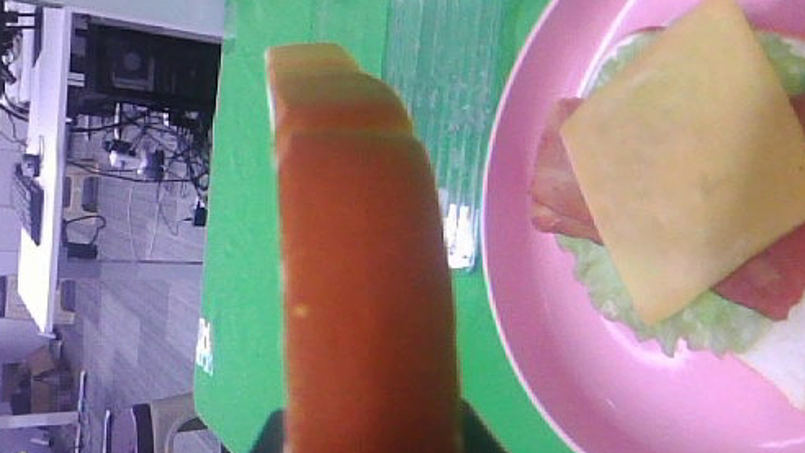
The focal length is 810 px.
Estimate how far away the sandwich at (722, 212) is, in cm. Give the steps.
True size ≈ 10.8 cm
Edges: (667, 352), (792, 38)
Size in the image = √((792 − 667)² + (352 − 38)²) = 338 px
Distance from the camera = focal length × true size / size in the image = 810 × 10.8 / 338 = 25.9 cm
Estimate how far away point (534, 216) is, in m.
0.334
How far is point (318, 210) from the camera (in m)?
0.085
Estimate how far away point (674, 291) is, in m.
0.275
